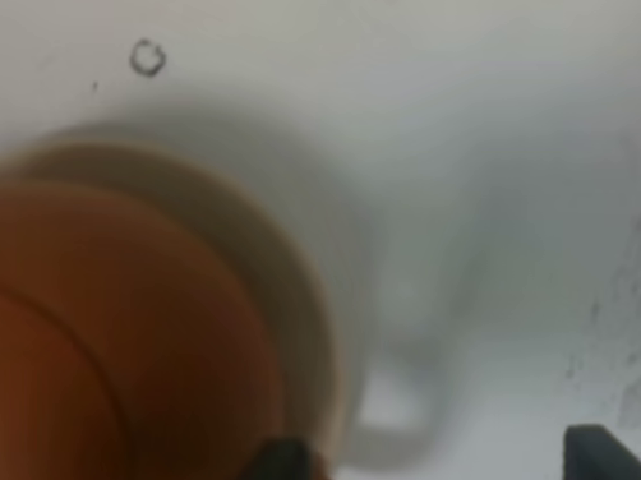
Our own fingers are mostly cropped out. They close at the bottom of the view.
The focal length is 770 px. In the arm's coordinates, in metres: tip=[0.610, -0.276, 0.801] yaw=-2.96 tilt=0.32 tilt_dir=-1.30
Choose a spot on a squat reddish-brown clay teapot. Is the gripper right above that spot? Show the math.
Squat reddish-brown clay teapot: pixel (133, 384)
Where the gripper would land: (424, 389)
Offset right in the image: about -0.047 m
Offset up in the image: about 0.013 m
Image right, in the arm's axes = (cos(yaw), sin(yaw)) = (cos(-2.96), sin(-2.96)) = (-0.984, -0.181)
Image up, in the arm's axes = (-sin(yaw), cos(yaw)) = (0.181, -0.984)
Move = offset right * image right + offset up * image up = -0.047 * (-0.984, -0.181) + 0.013 * (0.181, -0.984) = (0.049, -0.004) m
New position = tip + move = (0.610, -0.276) + (0.049, -0.004) = (0.659, -0.280) m
Length of the move = sqrt(0.049^2 + (-0.004)^2) = 0.049 m
Lined up (within 0.02 m)? 0.049 >= 0.02, so no
